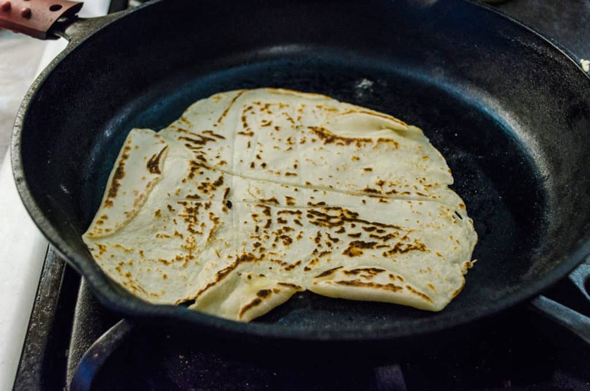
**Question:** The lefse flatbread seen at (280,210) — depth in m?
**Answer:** 0.364 m

